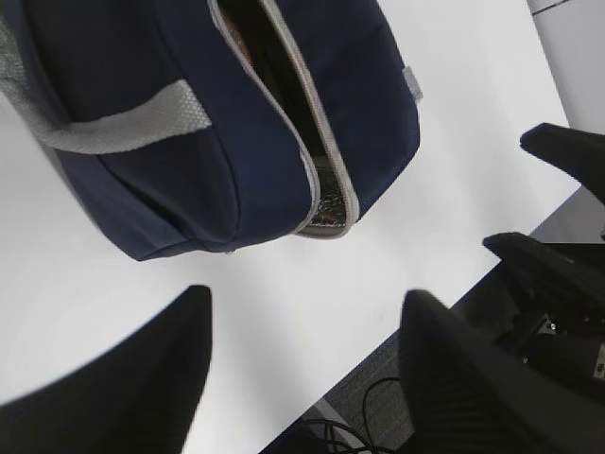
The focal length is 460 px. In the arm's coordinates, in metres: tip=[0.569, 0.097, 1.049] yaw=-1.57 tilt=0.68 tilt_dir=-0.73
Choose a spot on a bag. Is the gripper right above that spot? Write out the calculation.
Bag: at (211, 125)
Going straight down, the gripper lands at: (136, 287)
Offset right in the image ≈ -0.015 m (as if seen from straight overhead; perspective puts the point's pixel right of the landing spot)
Offset up in the image ≈ 0.065 m
Image right, in the arm's axes = (cos(yaw), sin(yaw)) = (cos(-1.57), sin(-1.57)) = (0.001, -1.000)
Image up, in the arm's axes = (-sin(yaw), cos(yaw)) = (1.000, 0.001)
Move = offset right × image right + offset up × image up = -0.015 × (0.001, -1.000) + 0.065 × (1.000, 0.001) = (0.065, 0.015) m
New position = tip + move = (0.569, 0.097) + (0.065, 0.015) = (0.634, 0.112) m
Distance to move = √(0.065² + 0.015²) = 0.067 m
Lined up (within 0.02 m)? 0.067 ≥ 0.02, so no
